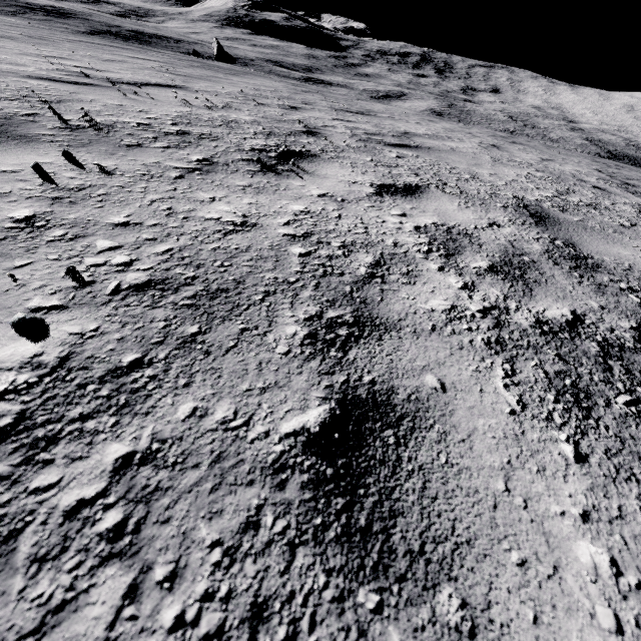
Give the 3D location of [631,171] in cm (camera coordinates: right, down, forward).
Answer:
(817, -391, 842)

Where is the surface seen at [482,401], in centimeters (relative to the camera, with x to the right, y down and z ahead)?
(45, 22, 89)

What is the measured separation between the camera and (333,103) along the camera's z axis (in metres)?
8.65

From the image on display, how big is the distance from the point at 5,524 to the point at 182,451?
27cm

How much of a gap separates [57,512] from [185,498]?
7.9 inches

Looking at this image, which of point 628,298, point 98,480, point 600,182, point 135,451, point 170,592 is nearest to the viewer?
point 170,592

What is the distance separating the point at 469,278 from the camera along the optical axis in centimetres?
148

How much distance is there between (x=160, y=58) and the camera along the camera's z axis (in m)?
9.88

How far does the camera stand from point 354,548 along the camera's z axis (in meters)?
0.57

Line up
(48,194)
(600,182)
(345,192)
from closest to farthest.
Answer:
1. (48,194)
2. (345,192)
3. (600,182)

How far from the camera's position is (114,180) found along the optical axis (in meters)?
1.73

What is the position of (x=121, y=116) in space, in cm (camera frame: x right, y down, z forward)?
(-179, -183, 288)

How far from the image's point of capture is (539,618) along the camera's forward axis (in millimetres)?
534

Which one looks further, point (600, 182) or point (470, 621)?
point (600, 182)

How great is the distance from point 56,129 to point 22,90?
1396 millimetres

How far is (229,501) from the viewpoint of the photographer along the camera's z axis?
23.3 inches

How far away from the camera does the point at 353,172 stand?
8.98ft

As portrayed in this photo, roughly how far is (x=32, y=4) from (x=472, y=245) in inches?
4761

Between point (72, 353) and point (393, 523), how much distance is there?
2.73 feet

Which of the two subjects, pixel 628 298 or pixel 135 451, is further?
pixel 628 298

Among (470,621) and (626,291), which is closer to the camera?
(470,621)

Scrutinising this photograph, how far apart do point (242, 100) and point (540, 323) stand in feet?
19.7

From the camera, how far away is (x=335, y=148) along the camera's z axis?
3.42m
